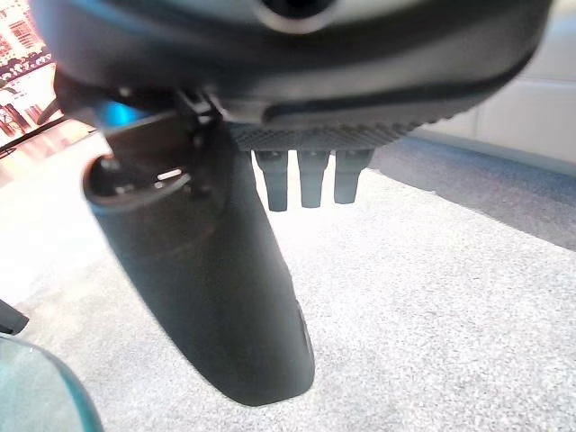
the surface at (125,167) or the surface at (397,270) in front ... The surface at (125,167)
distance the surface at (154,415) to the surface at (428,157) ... 83.6 cm
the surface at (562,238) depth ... 43.9 cm
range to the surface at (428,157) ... 73.0 cm
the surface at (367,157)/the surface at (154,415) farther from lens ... The surface at (154,415)
